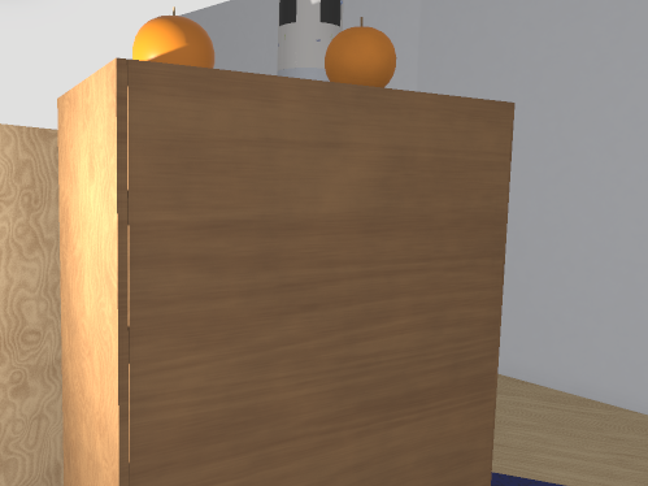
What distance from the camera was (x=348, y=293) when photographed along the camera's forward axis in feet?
1.718

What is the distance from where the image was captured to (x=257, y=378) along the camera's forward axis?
19.04 inches

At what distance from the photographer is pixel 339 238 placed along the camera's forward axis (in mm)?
511

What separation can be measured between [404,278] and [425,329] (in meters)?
0.060

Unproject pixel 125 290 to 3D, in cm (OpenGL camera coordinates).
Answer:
(-14.6, -3.5, -41.8)

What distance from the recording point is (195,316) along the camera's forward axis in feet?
1.465

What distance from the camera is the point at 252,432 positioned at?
0.487 meters

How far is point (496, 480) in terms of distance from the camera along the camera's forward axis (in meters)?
0.942

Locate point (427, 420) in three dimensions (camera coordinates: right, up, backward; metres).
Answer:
(0.104, -0.179, -0.596)

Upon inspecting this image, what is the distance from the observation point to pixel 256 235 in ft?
1.531

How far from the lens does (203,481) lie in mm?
468

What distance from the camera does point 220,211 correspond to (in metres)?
0.447

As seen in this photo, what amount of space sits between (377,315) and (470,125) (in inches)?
8.25

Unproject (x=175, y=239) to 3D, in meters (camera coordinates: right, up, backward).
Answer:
(-0.112, 0.002, -0.431)
